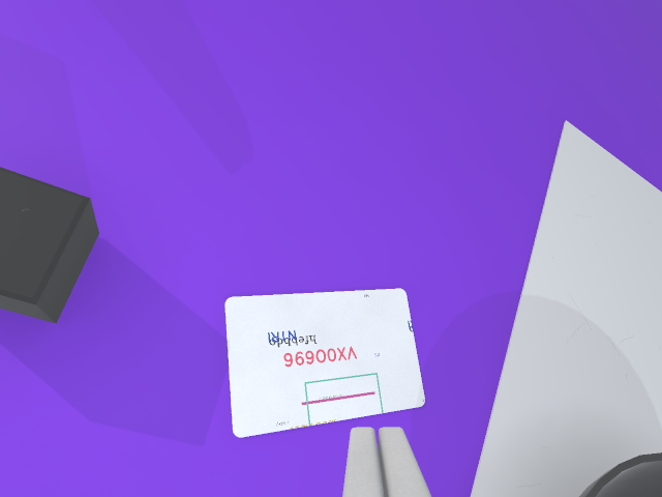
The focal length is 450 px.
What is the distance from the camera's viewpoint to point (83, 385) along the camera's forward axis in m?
0.157

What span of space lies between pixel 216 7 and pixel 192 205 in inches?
4.33

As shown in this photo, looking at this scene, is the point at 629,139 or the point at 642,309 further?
the point at 629,139

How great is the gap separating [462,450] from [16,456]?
0.566ft

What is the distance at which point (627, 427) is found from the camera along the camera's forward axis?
0.241 metres

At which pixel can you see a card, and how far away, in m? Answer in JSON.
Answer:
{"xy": [320, 358], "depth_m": 0.191}

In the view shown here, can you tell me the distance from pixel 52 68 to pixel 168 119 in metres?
0.049

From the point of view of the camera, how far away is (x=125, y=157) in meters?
0.188

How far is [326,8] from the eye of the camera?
10.10 inches

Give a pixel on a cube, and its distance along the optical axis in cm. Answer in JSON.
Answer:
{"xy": [41, 244], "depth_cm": 13.3}

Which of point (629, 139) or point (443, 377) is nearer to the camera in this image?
point (443, 377)

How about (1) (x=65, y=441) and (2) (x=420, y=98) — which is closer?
(1) (x=65, y=441)

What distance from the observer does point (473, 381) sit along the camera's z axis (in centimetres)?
21.6

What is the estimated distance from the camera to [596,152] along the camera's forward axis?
306 mm

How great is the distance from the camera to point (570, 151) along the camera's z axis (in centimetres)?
29.6

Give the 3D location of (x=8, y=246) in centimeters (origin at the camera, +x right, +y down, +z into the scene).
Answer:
(-9.3, 0.0, 13.0)

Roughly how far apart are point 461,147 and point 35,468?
24.5cm

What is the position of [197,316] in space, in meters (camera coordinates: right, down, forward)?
(-0.053, 0.027, 0.178)

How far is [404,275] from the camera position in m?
0.220
